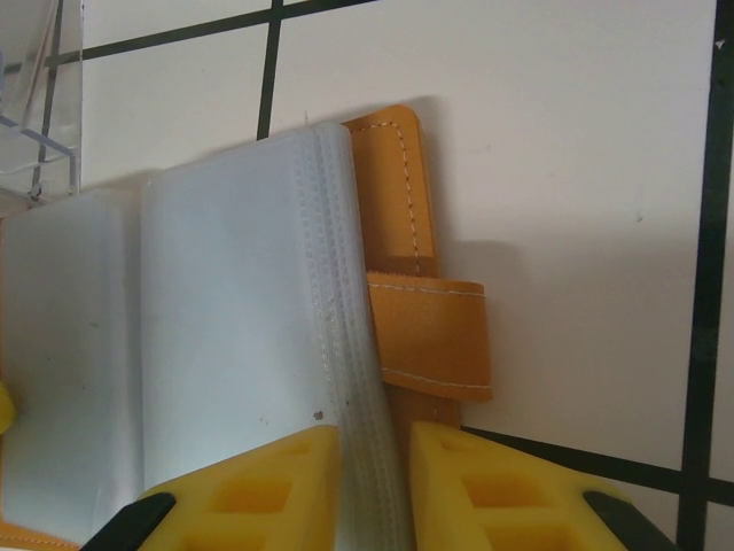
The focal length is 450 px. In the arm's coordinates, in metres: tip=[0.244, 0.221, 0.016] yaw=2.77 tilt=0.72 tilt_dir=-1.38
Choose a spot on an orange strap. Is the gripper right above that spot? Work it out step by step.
Orange strap: at (429, 333)
Going straight down, the gripper lands at: (376, 447)
Offset right in the picture ≈ 0.014 m
Offset up in the picture ≈ 0.023 m
Picture right, in the arm's axes = (cos(yaw), sin(yaw)) = (cos(2.77), sin(2.77)) = (-0.932, 0.363)
Picture up, in the arm's axes = (-sin(yaw), cos(yaw)) = (-0.363, -0.932)
Move = offset right · picture right + offset up · picture up = 0.014 · (-0.932, 0.363) + 0.023 · (-0.363, -0.932) = (-0.021, -0.016) m
Target = tip + move = (0.244, 0.221) + (-0.021, -0.016) = (0.223, 0.205) m
Distance to move = √((-0.021)² + (-0.016)²) = 0.026 m
Lined up (within 0.02 m)? 0.026 ≥ 0.02, so no
